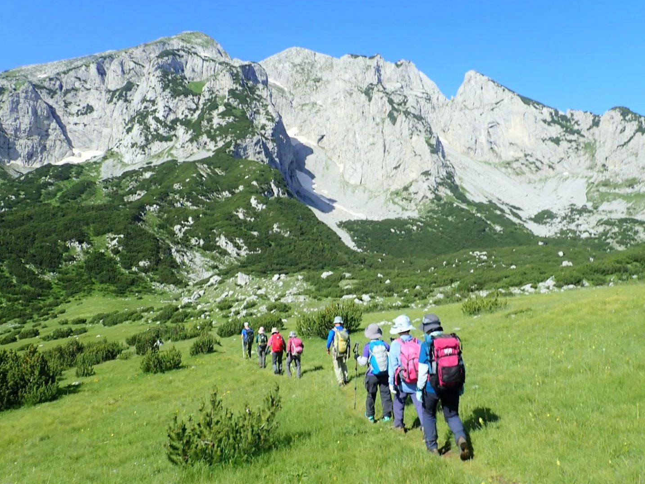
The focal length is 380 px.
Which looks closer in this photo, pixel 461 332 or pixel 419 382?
pixel 419 382

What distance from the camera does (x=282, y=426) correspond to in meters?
10.0

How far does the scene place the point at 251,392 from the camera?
47.6 feet

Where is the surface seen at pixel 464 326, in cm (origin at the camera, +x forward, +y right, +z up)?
(1986, 736, -442)

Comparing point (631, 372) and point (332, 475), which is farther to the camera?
point (631, 372)

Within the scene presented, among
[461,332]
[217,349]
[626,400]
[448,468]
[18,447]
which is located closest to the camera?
[448,468]

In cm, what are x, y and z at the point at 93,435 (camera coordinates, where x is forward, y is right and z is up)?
(1165, -705, -596)

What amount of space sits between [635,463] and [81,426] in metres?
14.7

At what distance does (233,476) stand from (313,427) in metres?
2.99

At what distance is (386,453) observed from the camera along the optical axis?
7529 mm

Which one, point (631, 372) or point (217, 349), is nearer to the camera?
point (631, 372)

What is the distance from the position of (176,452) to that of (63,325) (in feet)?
174

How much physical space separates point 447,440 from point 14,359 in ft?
70.6

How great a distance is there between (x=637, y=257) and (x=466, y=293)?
18.8 metres

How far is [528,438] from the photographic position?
713 centimetres

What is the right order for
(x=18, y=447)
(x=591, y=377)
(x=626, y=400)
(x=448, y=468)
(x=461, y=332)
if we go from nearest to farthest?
(x=448, y=468), (x=626, y=400), (x=591, y=377), (x=18, y=447), (x=461, y=332)

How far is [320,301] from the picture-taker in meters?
46.5

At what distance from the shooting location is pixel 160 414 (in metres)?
12.9

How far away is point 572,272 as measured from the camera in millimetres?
41373

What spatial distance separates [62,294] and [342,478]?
8385 centimetres

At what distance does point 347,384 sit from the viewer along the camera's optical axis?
47.1ft

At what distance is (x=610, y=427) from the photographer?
6884 mm

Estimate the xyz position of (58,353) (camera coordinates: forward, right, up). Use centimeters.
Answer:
(2839, -1983, -846)
